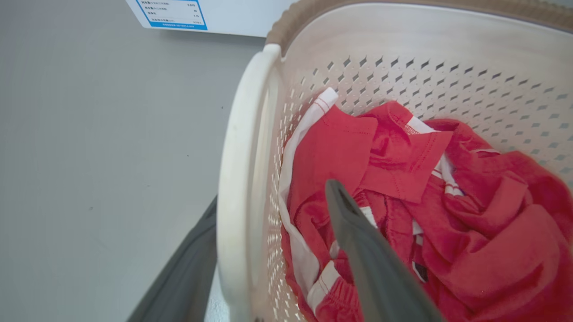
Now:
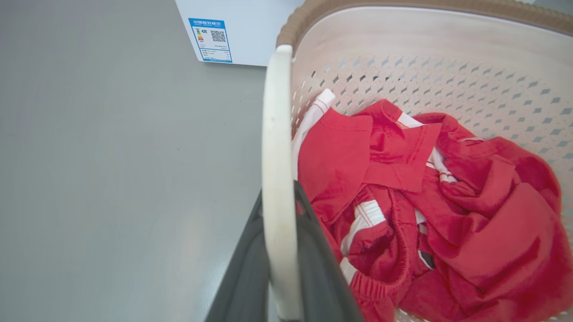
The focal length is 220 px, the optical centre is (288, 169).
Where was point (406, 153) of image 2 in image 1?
[410, 160]
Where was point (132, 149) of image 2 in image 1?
[139, 133]
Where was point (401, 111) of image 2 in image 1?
[411, 114]
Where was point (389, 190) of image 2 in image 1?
[386, 197]
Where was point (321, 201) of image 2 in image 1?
[313, 202]
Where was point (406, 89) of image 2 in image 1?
[418, 92]
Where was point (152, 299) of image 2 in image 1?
[146, 277]
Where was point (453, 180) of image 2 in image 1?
[458, 193]
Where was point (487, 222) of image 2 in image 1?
[486, 243]
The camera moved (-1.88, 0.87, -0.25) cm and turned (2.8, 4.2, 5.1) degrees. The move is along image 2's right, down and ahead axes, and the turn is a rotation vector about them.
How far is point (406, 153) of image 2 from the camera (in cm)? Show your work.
Same point in image 1: (410, 160)
Lens distortion: small
With the camera's turn undone = (410, 160) rotated by (-2.8, -4.2, -5.1) degrees = (389, 161)
Disparity in x = 389 − 406 = -17 px
Pixels from centre = 389 − 288 = 101 px
Depth = (focal length × move right − pixels from centre × move ahead) ÷ disparity = (220 × (-1.88) − 101 × (-0.25)) ÷ (-17) = (-413.6 − (-25.25)) ÷ (-17) = -388.35 ÷ (-17) = 22.8 cm
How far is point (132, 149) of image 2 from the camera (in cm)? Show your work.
Same point in image 1: (139, 133)
Lens distortion: small
With the camera's turn undone = (139, 133) rotated by (-2.8, -4.2, -5.1) degrees = (113, 157)
Disparity in x = 113 − 132 = -19 px
Pixels from centre = 113 − 288 = -175 px
Depth = (focal length × move right − pixels from centre × move ahead) ÷ disparity = (220 × (-1.88) − (-175) × (-0.25)) ÷ (-19) = (-413.6 − 43.75) ÷ (-19) = -457.35 ÷ (-19) = 24.1 cm
